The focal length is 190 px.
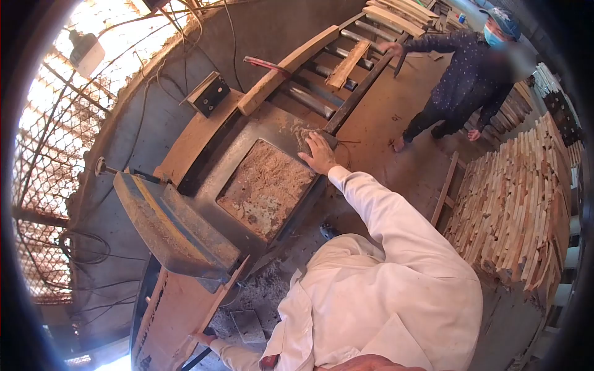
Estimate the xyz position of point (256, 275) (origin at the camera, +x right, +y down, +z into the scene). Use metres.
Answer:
(-0.401, 0.699, 1.500)

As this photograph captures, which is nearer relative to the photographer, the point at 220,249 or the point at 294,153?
the point at 220,249

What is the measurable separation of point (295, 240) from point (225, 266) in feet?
3.408

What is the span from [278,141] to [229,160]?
0.209 meters

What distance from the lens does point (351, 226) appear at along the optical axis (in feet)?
4.805

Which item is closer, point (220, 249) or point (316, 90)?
point (220, 249)

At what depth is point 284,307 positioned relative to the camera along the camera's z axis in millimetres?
425

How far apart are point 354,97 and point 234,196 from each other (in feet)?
2.183

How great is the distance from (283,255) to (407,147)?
5.053 ft

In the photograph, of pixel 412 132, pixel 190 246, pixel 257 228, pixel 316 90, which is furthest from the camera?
pixel 412 132

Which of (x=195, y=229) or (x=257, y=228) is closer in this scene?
(x=195, y=229)

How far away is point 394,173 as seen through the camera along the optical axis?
160.4 cm

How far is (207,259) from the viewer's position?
0.452 meters

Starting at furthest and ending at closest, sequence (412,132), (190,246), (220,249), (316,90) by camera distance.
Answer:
(412,132)
(316,90)
(220,249)
(190,246)

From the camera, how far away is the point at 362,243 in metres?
0.596

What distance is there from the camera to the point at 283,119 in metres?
0.731

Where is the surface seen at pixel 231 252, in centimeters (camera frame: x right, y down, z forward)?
(-20.6, 16.4, 50.0)

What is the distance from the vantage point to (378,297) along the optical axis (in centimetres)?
21.6

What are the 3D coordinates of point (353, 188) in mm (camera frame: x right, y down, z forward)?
(138, -18, 500)

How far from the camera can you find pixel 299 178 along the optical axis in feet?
2.281

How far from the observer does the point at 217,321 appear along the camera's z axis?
147.9 cm

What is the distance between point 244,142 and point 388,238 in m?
0.638

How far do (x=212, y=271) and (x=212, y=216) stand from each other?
276mm
